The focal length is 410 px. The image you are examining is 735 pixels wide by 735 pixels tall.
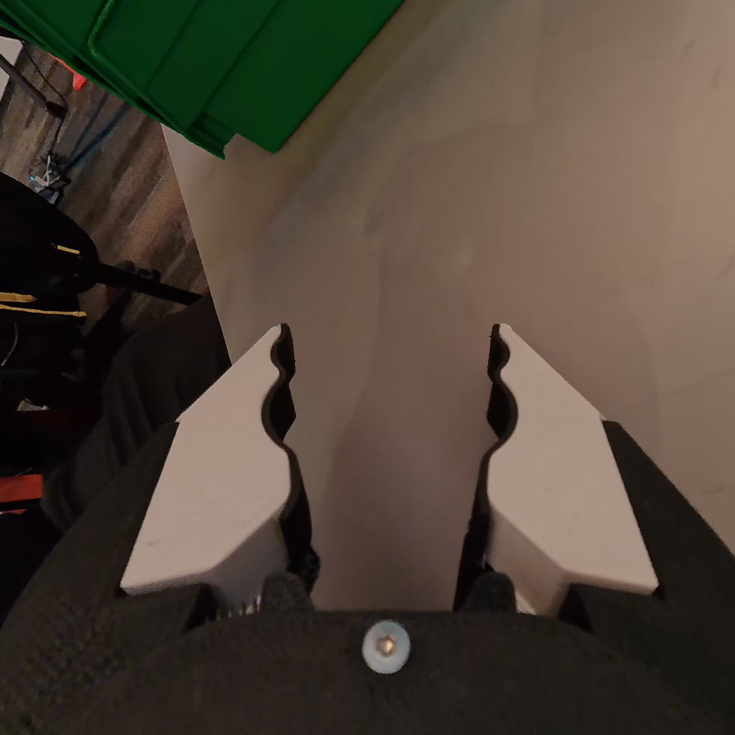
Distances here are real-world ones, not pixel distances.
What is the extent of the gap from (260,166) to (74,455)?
29.0cm

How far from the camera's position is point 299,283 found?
0.236 metres

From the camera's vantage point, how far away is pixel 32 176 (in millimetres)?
3062

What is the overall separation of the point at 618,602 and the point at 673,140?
0.488 feet

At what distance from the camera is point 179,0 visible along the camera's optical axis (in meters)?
0.179

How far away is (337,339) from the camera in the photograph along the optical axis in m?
0.212

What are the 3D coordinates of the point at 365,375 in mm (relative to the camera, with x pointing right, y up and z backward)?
(0, -4, -197)

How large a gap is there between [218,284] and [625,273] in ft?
0.798

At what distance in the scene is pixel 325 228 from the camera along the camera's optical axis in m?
0.229

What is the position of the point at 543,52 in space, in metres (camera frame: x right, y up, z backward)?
(0.073, 0.130, -0.163)

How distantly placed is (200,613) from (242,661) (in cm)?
1.4

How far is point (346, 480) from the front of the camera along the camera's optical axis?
0.195 m

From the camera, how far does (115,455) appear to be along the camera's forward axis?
1.067 ft

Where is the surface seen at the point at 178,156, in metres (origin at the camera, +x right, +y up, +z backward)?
(-0.157, 0.177, -0.350)

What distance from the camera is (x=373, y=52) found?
0.224m

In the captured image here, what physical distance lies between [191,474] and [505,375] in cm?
7.5

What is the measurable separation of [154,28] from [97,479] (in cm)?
30.0

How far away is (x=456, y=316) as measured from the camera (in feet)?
0.562
